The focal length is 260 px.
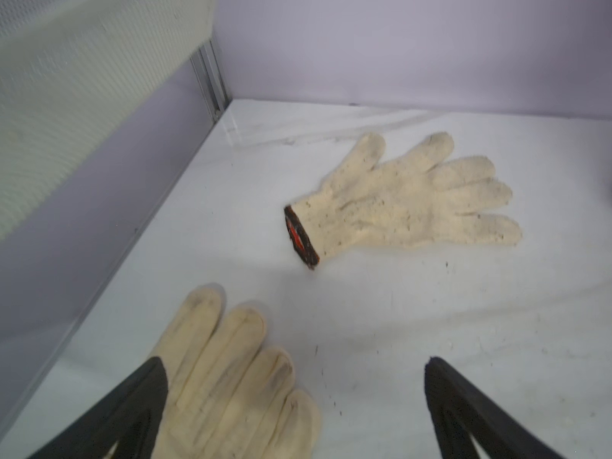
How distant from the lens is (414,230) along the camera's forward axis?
239mm

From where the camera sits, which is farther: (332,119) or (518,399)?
(332,119)

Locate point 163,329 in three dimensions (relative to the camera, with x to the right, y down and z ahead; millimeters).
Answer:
(-119, 78, 213)

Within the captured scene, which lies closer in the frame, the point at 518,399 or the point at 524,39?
the point at 518,399

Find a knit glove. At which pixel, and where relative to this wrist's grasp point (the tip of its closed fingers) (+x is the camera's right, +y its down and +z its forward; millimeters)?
[406,198], offset (102, -78, 162)

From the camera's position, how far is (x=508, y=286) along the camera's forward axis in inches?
8.28

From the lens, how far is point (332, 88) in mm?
387

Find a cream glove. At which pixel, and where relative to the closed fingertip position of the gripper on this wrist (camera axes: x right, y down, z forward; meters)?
[231, 377], offset (-0.050, 0.049, 0.087)

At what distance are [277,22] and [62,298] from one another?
1.260 feet

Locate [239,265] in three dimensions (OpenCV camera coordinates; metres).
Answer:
(-0.063, 0.031, 0.241)

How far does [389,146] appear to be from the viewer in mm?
311

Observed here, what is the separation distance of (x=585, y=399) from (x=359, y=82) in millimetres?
374

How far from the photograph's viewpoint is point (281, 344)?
0.657 ft

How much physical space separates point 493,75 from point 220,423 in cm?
44.1

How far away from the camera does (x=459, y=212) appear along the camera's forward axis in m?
0.246

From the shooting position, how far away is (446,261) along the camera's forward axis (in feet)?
0.742

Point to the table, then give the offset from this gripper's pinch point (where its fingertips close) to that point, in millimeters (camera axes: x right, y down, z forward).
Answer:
(454, 318), offset (115, 14, 105)

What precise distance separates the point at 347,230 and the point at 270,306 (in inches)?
3.70

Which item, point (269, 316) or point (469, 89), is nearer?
point (269, 316)

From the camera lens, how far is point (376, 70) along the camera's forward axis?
0.355m
